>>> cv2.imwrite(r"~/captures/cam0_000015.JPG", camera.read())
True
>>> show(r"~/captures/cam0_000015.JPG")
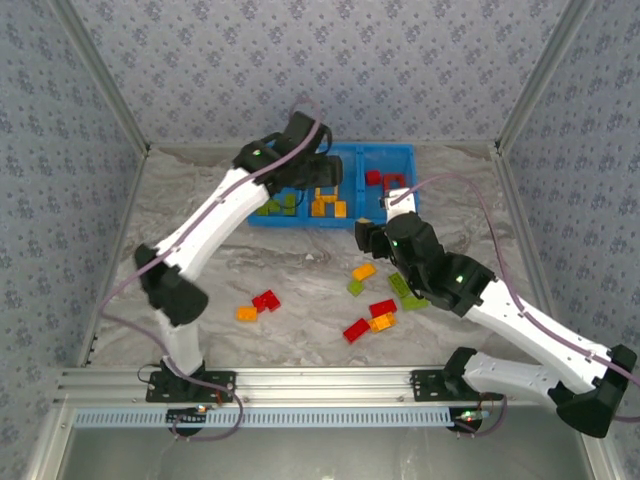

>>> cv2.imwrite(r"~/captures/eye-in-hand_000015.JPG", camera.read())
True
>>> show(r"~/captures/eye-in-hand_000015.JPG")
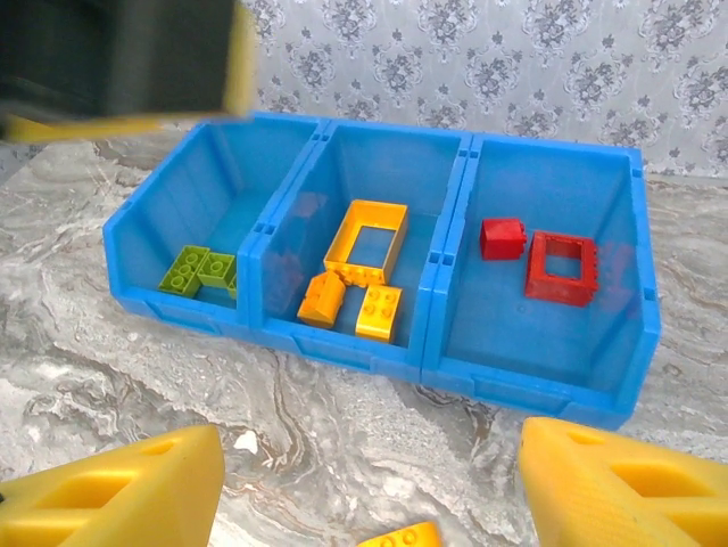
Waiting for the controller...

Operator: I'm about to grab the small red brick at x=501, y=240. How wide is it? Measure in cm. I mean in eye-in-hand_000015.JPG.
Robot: About 4.6 cm
